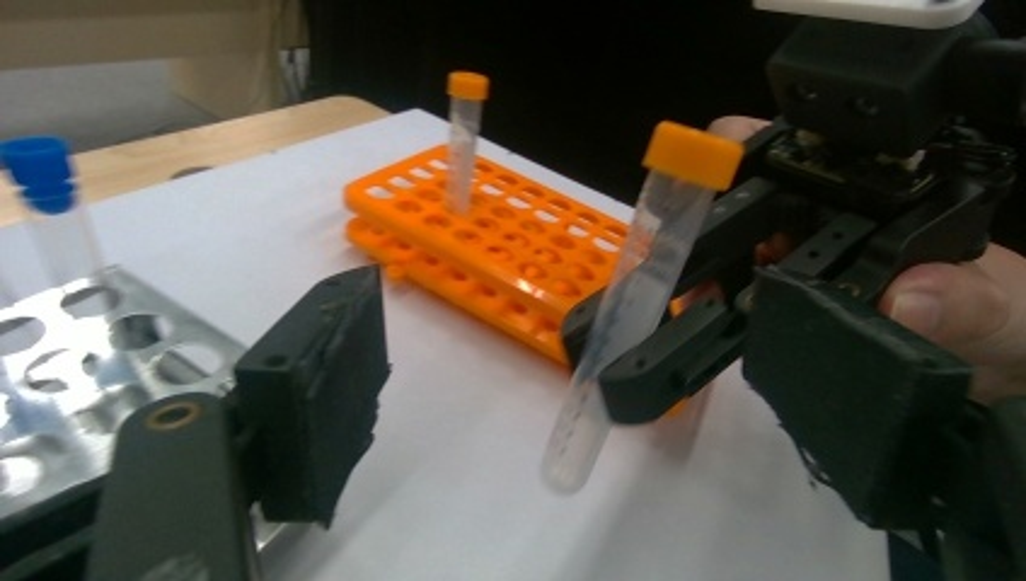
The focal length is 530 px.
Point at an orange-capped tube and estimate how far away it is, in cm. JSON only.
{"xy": [468, 83], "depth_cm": 29.3}
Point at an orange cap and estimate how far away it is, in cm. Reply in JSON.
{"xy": [688, 153], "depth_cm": 11.9}
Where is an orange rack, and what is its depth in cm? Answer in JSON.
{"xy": [511, 260], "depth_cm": 30.9}
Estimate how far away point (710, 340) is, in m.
0.14
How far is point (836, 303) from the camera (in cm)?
7.7
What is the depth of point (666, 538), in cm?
24.6
